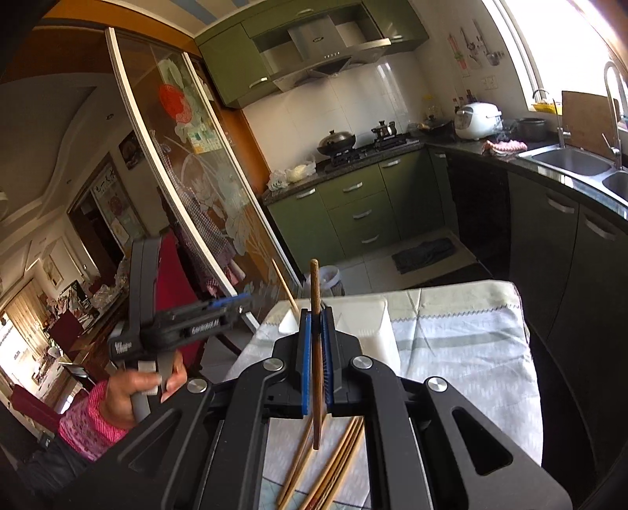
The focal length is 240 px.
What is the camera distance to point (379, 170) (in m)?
1.58

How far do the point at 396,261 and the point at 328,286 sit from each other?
60.1cm

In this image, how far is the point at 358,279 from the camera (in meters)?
1.84

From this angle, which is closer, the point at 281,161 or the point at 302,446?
the point at 302,446

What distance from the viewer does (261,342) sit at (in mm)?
556

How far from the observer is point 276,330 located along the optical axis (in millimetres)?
580

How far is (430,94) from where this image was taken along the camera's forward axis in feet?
5.34

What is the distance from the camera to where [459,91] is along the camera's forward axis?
4.121 feet

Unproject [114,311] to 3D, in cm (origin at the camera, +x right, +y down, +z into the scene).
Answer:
(-137.6, 36.7, 124.3)

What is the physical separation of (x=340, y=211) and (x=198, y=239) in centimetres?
111.0

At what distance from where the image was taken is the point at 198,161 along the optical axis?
108.8 cm

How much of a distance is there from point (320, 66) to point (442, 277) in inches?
68.93

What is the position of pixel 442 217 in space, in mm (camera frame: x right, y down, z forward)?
(1052, -335, 1730)

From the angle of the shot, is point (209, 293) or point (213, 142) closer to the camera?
point (213, 142)

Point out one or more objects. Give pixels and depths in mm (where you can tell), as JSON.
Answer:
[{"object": "holder", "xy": [377, 334], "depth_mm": 249}, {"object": "dark brown chopstick", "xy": [314, 290]}]

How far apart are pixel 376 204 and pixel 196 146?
4.203ft

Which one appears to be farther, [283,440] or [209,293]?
[209,293]

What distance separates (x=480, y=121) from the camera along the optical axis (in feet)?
3.11
